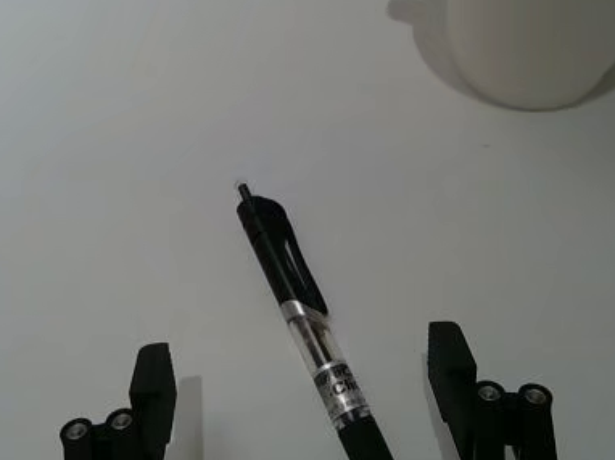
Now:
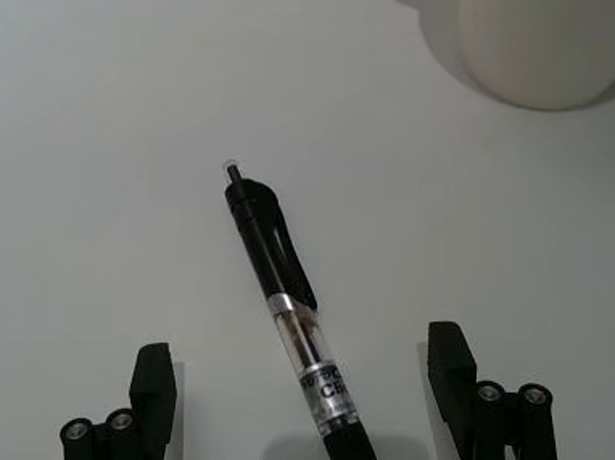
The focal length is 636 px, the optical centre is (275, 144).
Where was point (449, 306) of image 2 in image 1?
[451, 306]
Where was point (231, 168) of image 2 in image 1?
[241, 186]
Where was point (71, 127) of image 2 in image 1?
[91, 159]
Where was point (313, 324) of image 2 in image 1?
[324, 327]
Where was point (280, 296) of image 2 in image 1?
[292, 303]
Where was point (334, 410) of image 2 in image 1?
[345, 405]
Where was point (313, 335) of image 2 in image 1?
[324, 337]
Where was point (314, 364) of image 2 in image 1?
[326, 363]
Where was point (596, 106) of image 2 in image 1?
[587, 104]
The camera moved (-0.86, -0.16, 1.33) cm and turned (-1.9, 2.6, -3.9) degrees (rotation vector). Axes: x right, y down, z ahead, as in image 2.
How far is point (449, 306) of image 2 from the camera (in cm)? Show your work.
Same point in image 1: (451, 306)
Lens distortion: small
With the camera's turn undone = (451, 306) rotated by (1.9, -2.6, 3.9) degrees = (409, 292)
Disparity in x = 409 - 449 = -40 px
Pixels from centre = 409 - 275 = 134 px
Depth = (focal length * move right - pixels from centre * move ahead) / disparity = (636 * (-0.86) - 134 * 1.33) / (-40) = (-546.96 - 178.22) / (-40) = -725.18 / (-40) = 18.1 cm
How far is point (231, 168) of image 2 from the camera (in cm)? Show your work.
Same point in image 1: (241, 186)
Lens distortion: small
With the camera's turn undone = (241, 186) rotated by (1.9, -2.6, 3.9) degrees = (210, 162)
Disparity in x = 210 - 231 = -21 px
Pixels from centre = 210 - 275 = -65 px
Depth = (focal length * move right - pixels from centre * move ahead) / disparity = (636 * (-0.86) - (-65) * 1.33) / (-21) = (-546.96 - (-86.45)) / (-21) = -460.51 / (-21) = 21.9 cm
